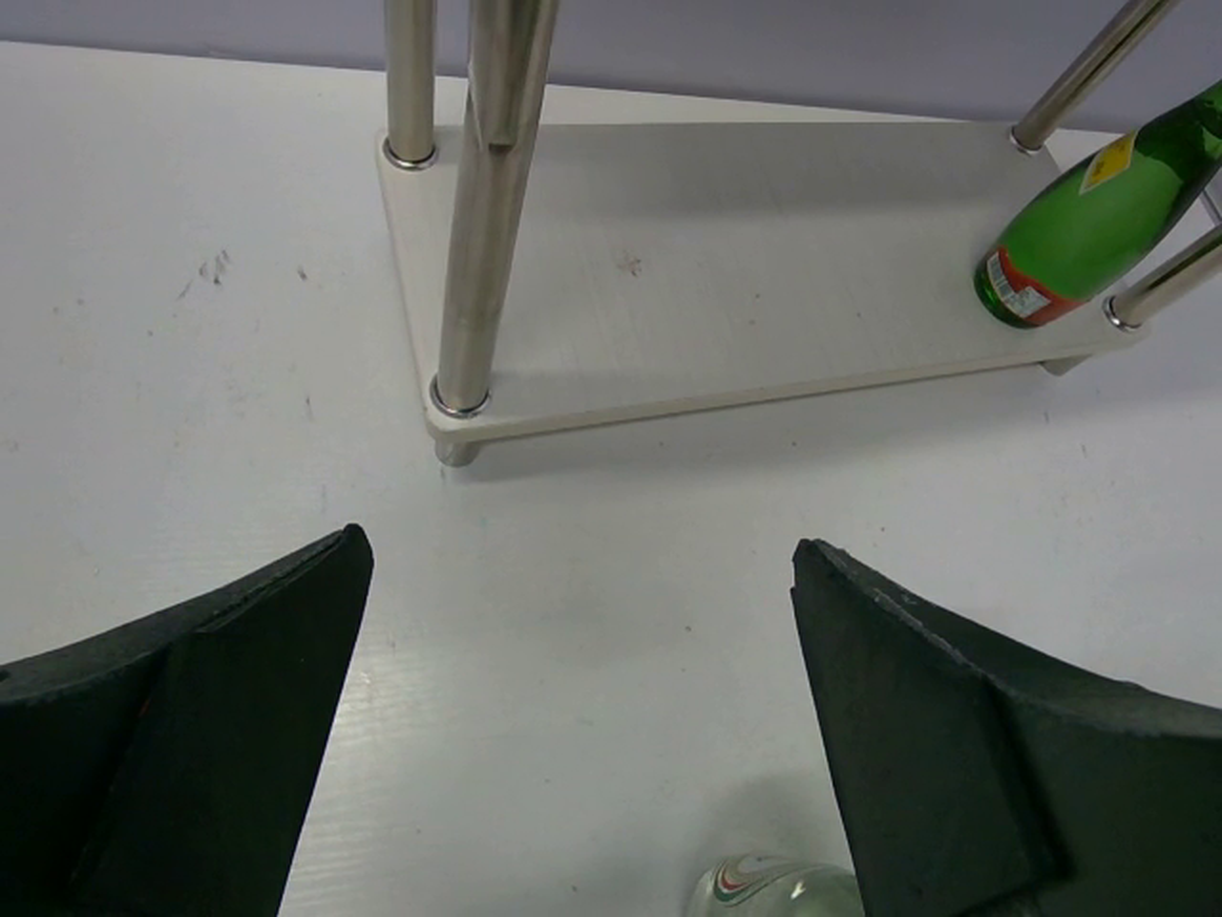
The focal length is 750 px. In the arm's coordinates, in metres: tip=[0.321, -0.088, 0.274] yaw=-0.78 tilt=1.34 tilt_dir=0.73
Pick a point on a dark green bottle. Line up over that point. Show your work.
Dark green bottle: pixel (1096, 220)
Spot straight below the gripper: (474, 717)
Offset right in the picture ~ 0.305 m
Offset up in the picture ~ 0.253 m
Picture right, in the arm's axes = (cos(yaw), sin(yaw)) = (cos(-0.78), sin(-0.78)) = (0.711, -0.703)
Picture up, in the arm's axes = (-sin(yaw), cos(yaw)) = (0.703, 0.711)
Move = offset right * picture right + offset up * picture up = 0.305 * (0.711, -0.703) + 0.253 * (0.703, 0.711) = (0.395, -0.035) m
New position = tip + move = (0.321, -0.088) + (0.395, -0.035) = (0.716, -0.123) m
Length of the move = sqrt(0.395**2 + (-0.035)**2) = 0.397 m
Lined up already (within 0.02 m)? 0.397 >= 0.02, so no
